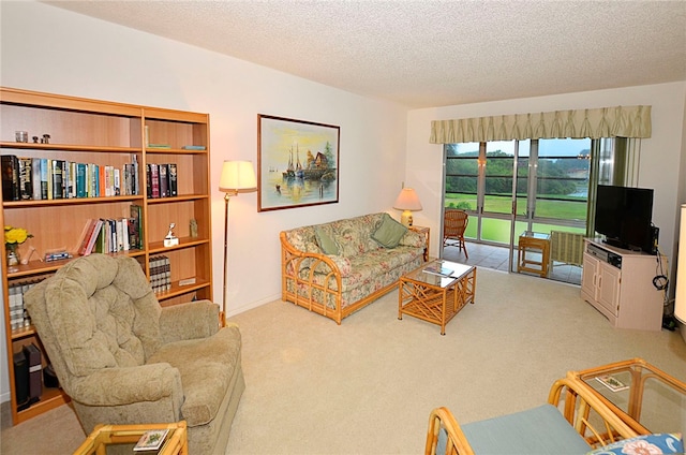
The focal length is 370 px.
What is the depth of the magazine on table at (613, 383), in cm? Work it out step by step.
Endpoints: (594, 377), (628, 388)
Real span ≈ 19.0 cm
Span in the image = √((628 - 594)² + (388 - 377)²) = 36 px
Depth = focal length × real span / span in the image = 370 × 19.0 / 36 = 195.3 cm
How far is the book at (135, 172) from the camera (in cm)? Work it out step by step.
Endpoints: (134, 154), (136, 194)
Real span ≈ 32.7 cm
Span in the image = √((136 - 134)² + (194 - 154)²) = 40 px
Depth = focal length × real span / span in the image = 370 × 32.7 / 40 = 302.5 cm
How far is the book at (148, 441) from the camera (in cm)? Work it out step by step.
Endpoints: (133, 450), (169, 430)
Real span ≈ 17.5 cm
Span in the image = √((169 - 133)² + (450 - 430)²) = 41 px
Depth = focal length × real span / span in the image = 370 × 17.5 / 41 = 157.9 cm
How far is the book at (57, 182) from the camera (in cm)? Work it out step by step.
Endpoints: (58, 160), (58, 199)
Real span ≈ 26.9 cm
Span in the image = 199 - 160 = 39 px
Depth = focal length × real span / span in the image = 370 × 26.9 / 39 = 255.2 cm
